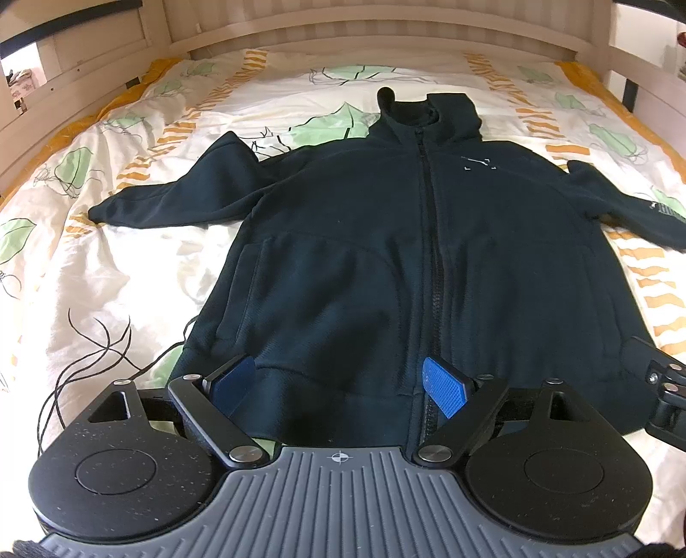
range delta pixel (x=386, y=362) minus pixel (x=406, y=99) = -37.5 cm
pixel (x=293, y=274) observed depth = 28.2 cm
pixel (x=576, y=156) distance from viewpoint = 40.4 cm
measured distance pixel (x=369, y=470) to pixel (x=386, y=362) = 16.2 cm
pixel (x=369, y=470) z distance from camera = 5.7 cm
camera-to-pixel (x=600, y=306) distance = 21.7 cm
